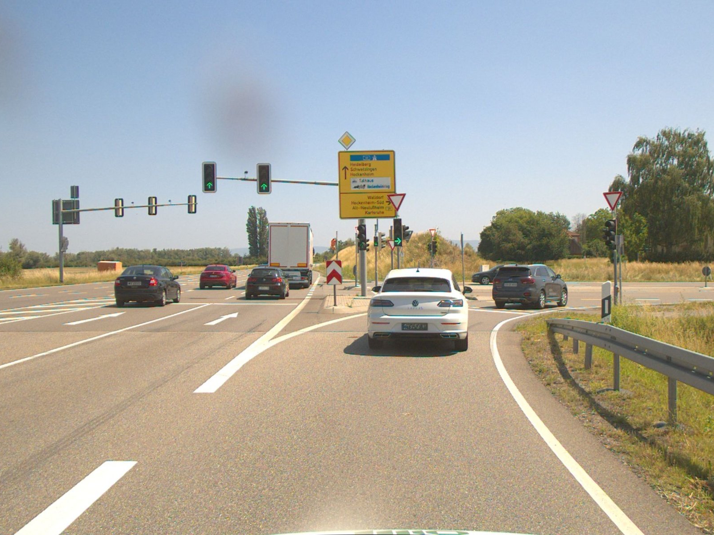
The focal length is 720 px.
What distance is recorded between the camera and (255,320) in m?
20.4

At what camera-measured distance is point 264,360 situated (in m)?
11.5

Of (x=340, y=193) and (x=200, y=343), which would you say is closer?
(x=200, y=343)

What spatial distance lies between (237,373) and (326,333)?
5.99 m

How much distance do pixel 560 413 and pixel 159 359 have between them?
6.80 metres

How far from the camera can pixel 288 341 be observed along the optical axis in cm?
1445

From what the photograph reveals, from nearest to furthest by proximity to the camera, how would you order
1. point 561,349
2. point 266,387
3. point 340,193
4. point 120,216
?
point 266,387, point 561,349, point 340,193, point 120,216

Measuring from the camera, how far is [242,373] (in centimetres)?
1016

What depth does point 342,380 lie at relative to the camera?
9.57 m

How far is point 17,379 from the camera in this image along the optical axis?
10.0 metres

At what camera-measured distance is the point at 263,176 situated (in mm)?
33226

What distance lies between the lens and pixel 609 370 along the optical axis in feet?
34.4

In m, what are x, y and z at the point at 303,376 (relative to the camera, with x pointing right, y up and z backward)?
(-0.75, -1.43, -10.01)

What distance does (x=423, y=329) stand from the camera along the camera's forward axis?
11756 mm

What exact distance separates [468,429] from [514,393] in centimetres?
200

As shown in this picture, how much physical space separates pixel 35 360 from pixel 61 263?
153 feet

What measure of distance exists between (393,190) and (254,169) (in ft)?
21.3

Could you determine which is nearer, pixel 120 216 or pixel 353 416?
pixel 353 416

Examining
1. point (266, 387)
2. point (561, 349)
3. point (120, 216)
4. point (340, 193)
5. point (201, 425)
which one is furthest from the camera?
point (120, 216)

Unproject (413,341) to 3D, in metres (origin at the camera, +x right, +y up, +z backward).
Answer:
(0.95, -1.18, -12.03)

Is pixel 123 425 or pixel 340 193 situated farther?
pixel 340 193

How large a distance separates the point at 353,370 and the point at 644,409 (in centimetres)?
425

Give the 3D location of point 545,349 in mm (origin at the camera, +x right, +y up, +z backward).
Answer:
(3534, -1463, -13405)
